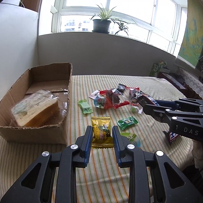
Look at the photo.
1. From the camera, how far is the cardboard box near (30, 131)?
It's roughly 0.099 m from the lens.
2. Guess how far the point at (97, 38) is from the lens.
The point at (97, 38) sits about 0.614 m away.
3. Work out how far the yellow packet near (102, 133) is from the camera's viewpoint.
It's 0.105 m away.
